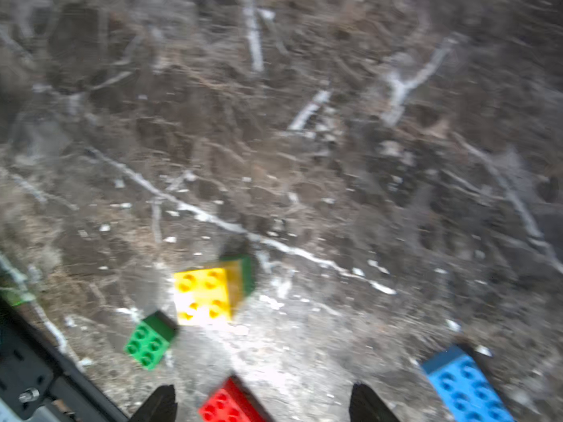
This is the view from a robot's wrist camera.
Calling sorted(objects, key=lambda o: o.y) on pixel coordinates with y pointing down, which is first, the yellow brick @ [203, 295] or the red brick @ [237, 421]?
the yellow brick
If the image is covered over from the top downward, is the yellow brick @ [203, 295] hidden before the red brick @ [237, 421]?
yes
